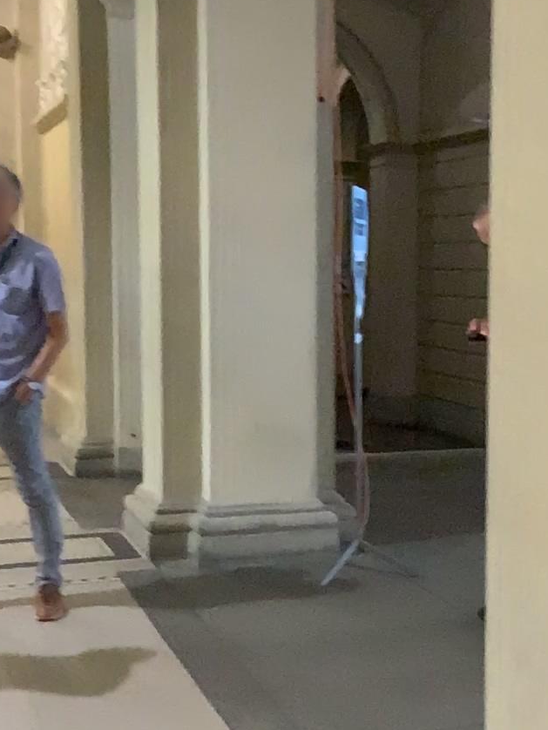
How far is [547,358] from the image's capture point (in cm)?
284

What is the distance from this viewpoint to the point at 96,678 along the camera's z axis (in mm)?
4816

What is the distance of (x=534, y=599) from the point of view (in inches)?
113

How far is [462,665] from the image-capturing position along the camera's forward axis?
16.1 feet

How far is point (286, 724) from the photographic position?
439 centimetres

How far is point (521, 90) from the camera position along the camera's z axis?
2.80 meters

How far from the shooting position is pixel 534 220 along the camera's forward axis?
2.84 meters
